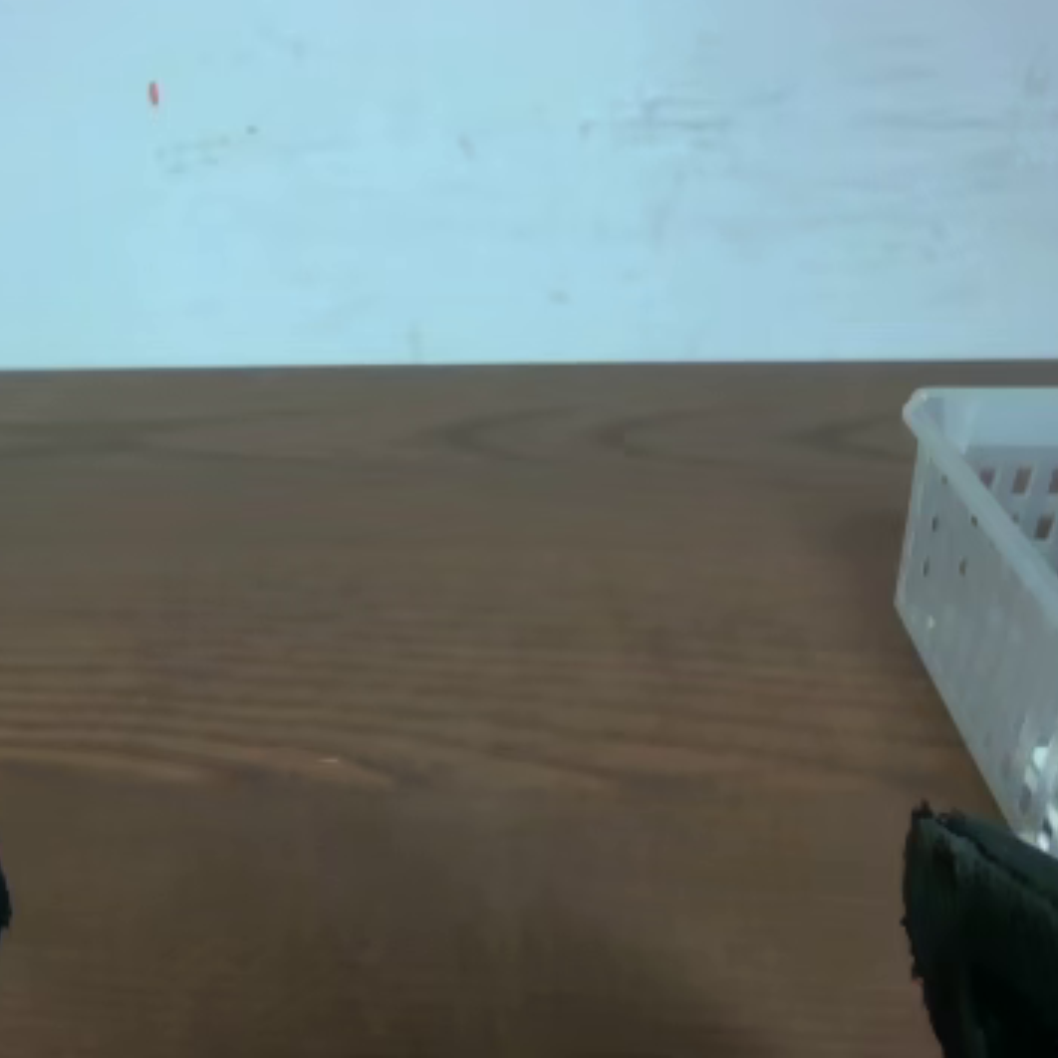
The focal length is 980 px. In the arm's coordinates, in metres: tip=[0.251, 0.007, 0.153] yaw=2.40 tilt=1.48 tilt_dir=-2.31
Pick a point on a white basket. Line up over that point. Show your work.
White basket: at (1032, 551)
Where the gripper would land: below the image
Error right in the image ≈ 0.167 m
Error up in the image ≈ 0.169 m
Image right, in the arm's axes = (cos(yaw), sin(yaw)) = (cos(2.40), sin(2.40)) = (-0.737, 0.675)
Image up, in the arm's axes = (-sin(yaw), cos(yaw)) = (-0.675, -0.737)
Move = error right × image right + error up × image up = 0.167 × (-0.737, 0.675) + 0.169 × (-0.675, -0.737) = (-0.237, -0.012) m
New position = tip + move = (0.251, 0.007) + (-0.237, -0.012) = (0.014, -0.005) m
Distance to move = √((-0.237)² + (-0.012)²) = 0.237 m
Already lined up (within 0.02 m)? 0.237 ≥ 0.02, so no
